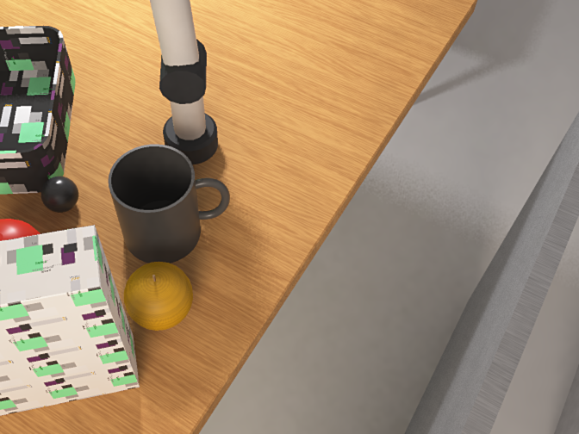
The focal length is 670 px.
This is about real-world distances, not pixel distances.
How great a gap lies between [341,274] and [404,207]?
0.914 feet

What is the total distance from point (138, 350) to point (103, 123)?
33.1cm

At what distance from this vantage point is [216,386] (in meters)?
0.694

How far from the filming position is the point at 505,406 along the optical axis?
5.109 feet

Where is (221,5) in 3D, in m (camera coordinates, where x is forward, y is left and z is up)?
(1.030, 0.105, 0.324)

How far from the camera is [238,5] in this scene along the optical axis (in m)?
1.032

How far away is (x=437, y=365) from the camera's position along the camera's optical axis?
1.595m

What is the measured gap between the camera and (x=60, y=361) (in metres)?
0.596

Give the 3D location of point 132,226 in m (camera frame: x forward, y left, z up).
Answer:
(0.714, 0.168, -0.011)

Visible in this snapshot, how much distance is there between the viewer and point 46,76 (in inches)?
36.46

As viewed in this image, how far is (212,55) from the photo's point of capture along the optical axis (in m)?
0.968

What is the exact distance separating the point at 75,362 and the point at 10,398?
8.9 centimetres

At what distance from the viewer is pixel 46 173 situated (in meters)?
0.799

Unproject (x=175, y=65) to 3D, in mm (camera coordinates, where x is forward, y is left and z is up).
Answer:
(729, 124, 165)

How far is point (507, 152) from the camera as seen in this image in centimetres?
198.3
